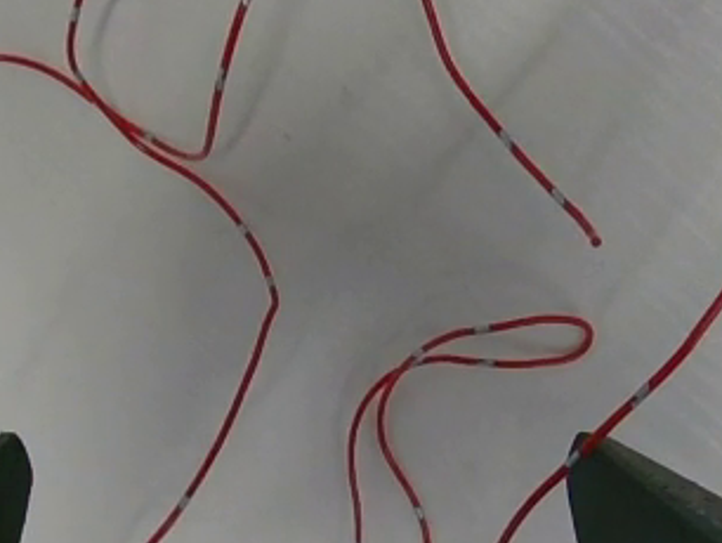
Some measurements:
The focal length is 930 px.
In camera coordinates, the surface at (449, 414) has a depth of 19.0 cm.
Between the surface at (333, 466) and the surface at (640, 34), the more distant from the lens is the surface at (333, 466).
The distance separating the surface at (680, 485) and the surface at (57, 293) is roughly 14.5 cm.
The surface at (69, 513) sits 22.9 cm from the camera.
Between the surface at (680, 485) and the surface at (286, 267), the more distant from the lens is the surface at (286, 267).
Seen from the camera, the surface at (57, 293) lies at a depth of 20.8 cm.
